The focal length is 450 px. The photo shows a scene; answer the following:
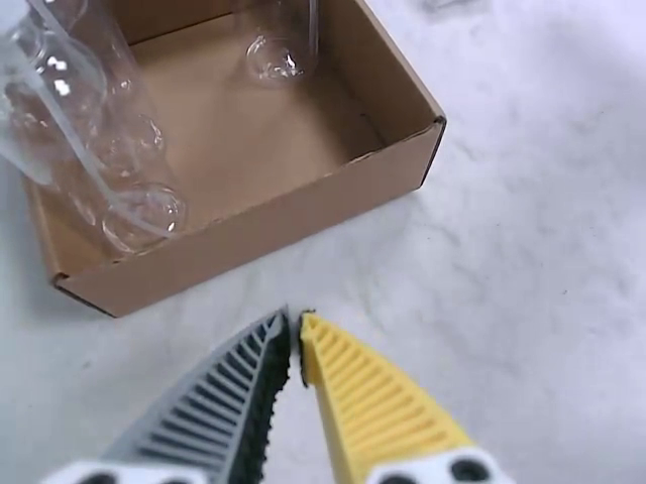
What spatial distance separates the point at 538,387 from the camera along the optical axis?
189 mm

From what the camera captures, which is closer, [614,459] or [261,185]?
[614,459]

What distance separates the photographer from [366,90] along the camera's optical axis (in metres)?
0.249

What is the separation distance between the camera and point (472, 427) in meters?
0.184

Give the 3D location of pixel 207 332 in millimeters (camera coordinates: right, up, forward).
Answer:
(-55, -41, 213)

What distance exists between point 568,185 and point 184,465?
0.221 metres

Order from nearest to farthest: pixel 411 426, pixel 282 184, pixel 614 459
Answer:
pixel 411 426 → pixel 614 459 → pixel 282 184

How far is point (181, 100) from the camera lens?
0.277 meters

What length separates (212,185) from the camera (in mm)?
251

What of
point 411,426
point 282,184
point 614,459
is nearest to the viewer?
point 411,426

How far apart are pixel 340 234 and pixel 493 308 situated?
0.079m

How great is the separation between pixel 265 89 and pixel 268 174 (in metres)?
0.063

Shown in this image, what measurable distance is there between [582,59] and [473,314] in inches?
6.81

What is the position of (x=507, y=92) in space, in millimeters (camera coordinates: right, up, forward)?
(103, 86, 258)

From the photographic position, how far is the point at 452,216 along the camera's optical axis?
22.4cm

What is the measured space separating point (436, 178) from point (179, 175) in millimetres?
141

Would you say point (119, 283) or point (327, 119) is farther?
point (327, 119)

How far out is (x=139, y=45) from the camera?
0.965 ft

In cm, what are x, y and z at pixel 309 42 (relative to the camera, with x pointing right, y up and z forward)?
(-0.9, 12.7, 28.9)

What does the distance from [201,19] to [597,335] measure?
0.949 ft

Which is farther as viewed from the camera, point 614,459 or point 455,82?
point 455,82

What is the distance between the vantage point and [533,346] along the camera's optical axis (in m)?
0.195

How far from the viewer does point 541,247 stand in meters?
0.214
